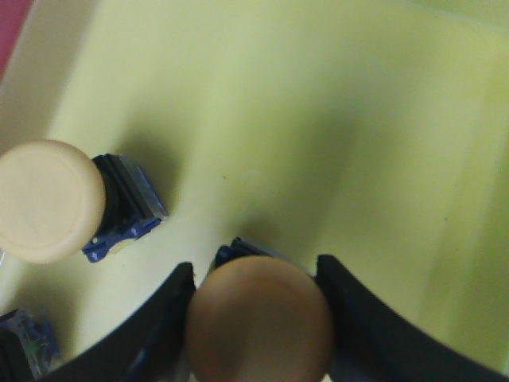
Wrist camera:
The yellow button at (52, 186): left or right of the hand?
left
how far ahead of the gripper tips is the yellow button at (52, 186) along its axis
2 centimetres
